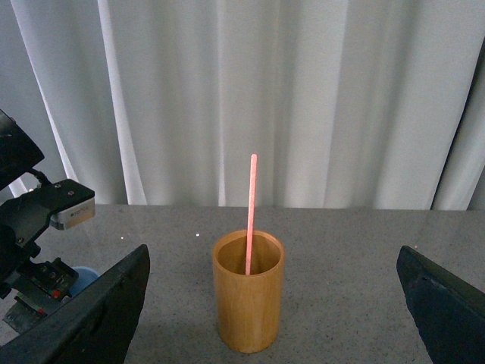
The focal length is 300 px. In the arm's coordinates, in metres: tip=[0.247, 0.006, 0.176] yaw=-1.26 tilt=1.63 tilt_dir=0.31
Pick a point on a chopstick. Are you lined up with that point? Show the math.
Chopstick: at (250, 212)
Where the gripper would land, going straight down: below the image
Offset right in the image ≈ -0.003 m
Offset up in the image ≈ 0.231 m
Image right, in the arm's axes = (cos(yaw), sin(yaw)) = (cos(-1.26), sin(-1.26)) = (0.306, -0.952)
Image up, in the arm's axes = (-sin(yaw), cos(yaw)) = (0.952, 0.306)
Move = offset right × image right + offset up × image up = -0.003 × (0.306, -0.952) + 0.231 × (0.952, 0.306) = (0.219, 0.074) m
Target = tip + move = (0.247, 0.006) + (0.219, 0.074) = (0.466, 0.080) m
Length of the move = √(0.219² + 0.074²) = 0.231 m
Lined up (within 0.02 m)? 0.231 ≥ 0.02, so no
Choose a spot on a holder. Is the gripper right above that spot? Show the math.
Holder: at (248, 299)
Where the gripper would land, going straight down: below the image
Offset right in the image ≈ -0.006 m
Offset up in the image ≈ 0.150 m
Image right, in the arm's axes = (cos(yaw), sin(yaw)) = (cos(-1.26), sin(-1.26)) = (0.306, -0.952)
Image up, in the arm's axes = (-sin(yaw), cos(yaw)) = (0.952, 0.306)
Move = offset right × image right + offset up × image up = -0.006 × (0.306, -0.952) + 0.150 × (0.952, 0.306) = (0.141, 0.052) m
Target = tip + move = (0.247, 0.006) + (0.141, 0.052) = (0.388, 0.058) m
Length of the move = √(0.141² + 0.052²) = 0.150 m
Lined up (within 0.02 m)? 0.150 ≥ 0.02, so no
